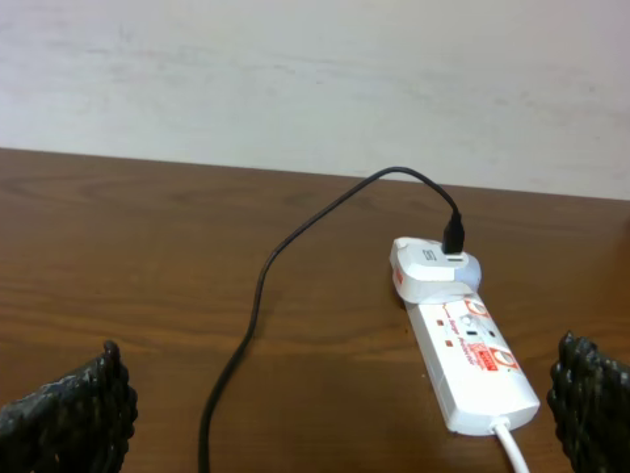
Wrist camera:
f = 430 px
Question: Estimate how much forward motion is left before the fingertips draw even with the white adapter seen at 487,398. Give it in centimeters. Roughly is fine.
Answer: 13 centimeters.

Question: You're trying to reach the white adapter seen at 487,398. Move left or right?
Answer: Right, I think.

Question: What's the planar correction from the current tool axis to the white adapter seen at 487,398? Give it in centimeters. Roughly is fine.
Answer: Move 10 centimeters to the right and 14 centimeters down.

